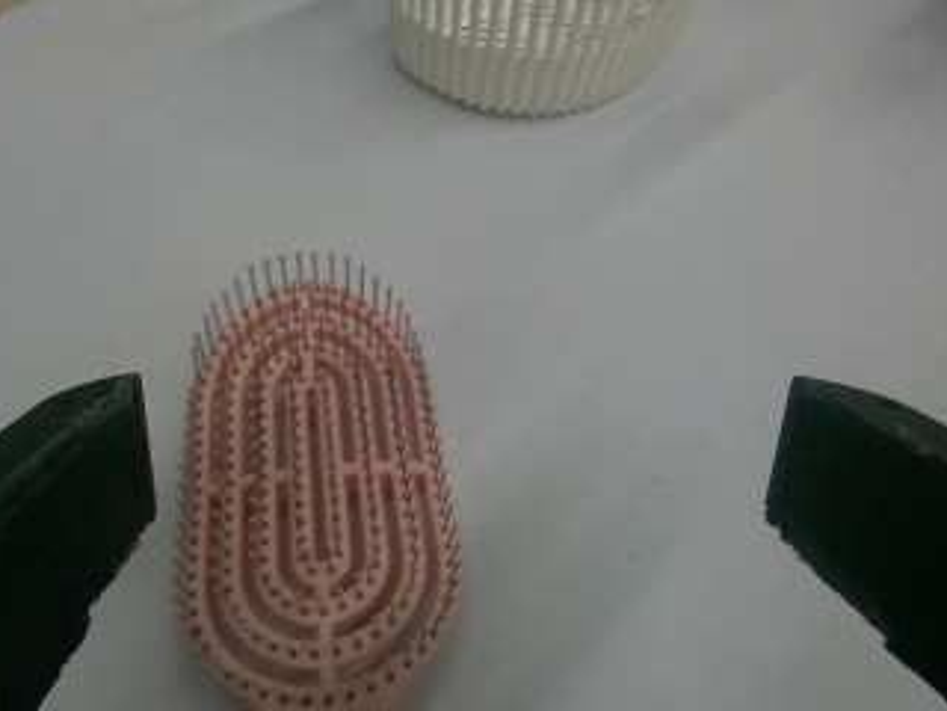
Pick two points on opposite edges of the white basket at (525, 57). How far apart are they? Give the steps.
Actual size: about 12.0 cm
Opposite edges: (398, 57), (664, 57)
Size in pixels = 664 - 398 = 266 px
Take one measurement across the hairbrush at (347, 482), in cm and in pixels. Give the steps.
Actual size: about 7.4 cm
Opposite edges: (187, 482), (445, 482)
Size in pixels = 445 - 187 = 258 px
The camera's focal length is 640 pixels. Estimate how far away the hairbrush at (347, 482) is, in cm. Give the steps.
Depth = focal length * actual size / size in pixels = 640 * 7.4 / 258 = 18.4 cm
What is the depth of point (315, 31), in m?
0.317
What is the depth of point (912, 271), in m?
0.246
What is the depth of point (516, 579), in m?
0.179
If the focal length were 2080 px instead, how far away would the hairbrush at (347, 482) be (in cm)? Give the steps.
Depth = focal length * actual size / size in pixels = 2080 * 7.4 / 258 = 59.7 cm
